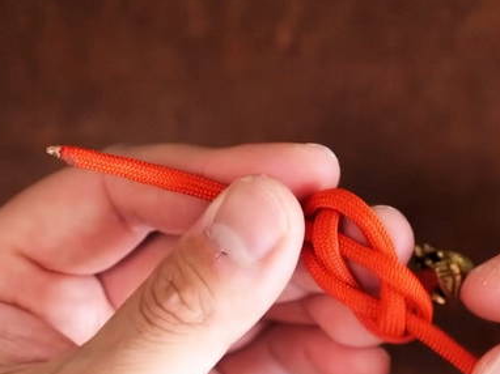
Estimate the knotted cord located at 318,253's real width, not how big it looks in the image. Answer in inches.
0.8 inches
